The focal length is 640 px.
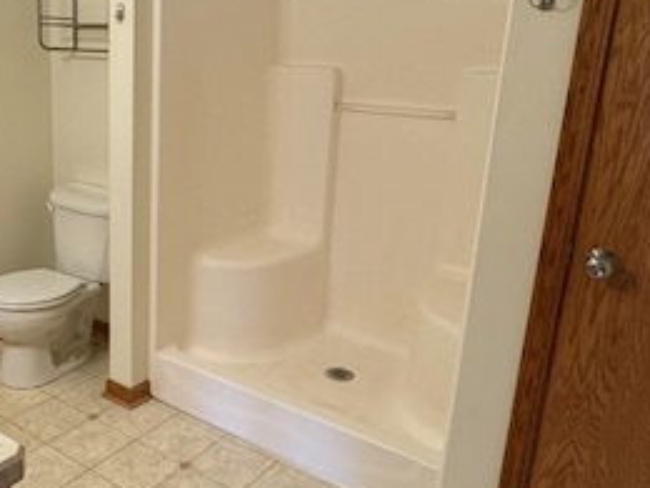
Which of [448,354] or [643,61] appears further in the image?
[448,354]

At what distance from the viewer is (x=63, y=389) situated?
2.37 m

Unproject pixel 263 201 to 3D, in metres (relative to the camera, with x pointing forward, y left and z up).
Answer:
(2.76, 0.29, 0.19)

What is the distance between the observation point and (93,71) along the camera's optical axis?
2.51m

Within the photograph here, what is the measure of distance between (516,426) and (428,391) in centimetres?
51

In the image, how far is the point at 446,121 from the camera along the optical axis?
250cm

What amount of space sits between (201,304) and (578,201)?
4.56 ft

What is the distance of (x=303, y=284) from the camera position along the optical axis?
2.64 m

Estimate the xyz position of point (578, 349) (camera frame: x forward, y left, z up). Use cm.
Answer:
(158, -52, -22)

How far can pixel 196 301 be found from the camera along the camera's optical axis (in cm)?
242

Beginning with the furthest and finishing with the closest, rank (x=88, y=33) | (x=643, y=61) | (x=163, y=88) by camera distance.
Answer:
(x=88, y=33) > (x=163, y=88) > (x=643, y=61)

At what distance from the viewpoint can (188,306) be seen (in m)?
2.43

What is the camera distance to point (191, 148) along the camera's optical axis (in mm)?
2273

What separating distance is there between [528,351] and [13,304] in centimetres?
168

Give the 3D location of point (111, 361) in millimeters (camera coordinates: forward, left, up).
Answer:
(2365, 835, -451)

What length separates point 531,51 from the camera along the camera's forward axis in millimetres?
1479

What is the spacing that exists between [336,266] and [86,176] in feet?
3.75

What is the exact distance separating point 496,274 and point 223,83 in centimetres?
126

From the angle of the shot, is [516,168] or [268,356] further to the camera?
[268,356]

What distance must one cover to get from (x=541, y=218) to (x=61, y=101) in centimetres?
201

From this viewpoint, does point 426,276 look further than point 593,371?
Yes

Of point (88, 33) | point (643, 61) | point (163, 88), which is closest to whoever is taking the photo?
point (643, 61)

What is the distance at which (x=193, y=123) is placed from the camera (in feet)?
7.42
